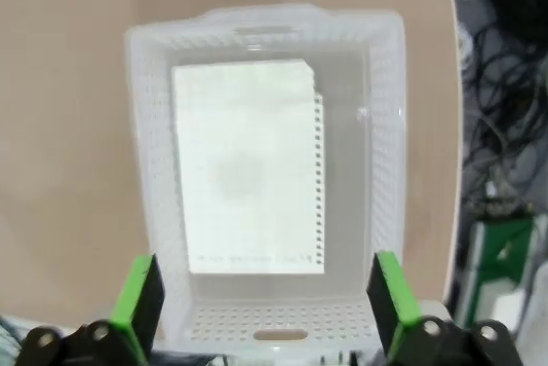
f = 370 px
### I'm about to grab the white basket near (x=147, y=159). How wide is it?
roughly 0.212 metres

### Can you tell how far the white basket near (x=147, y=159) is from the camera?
About 0.288 metres from the camera.

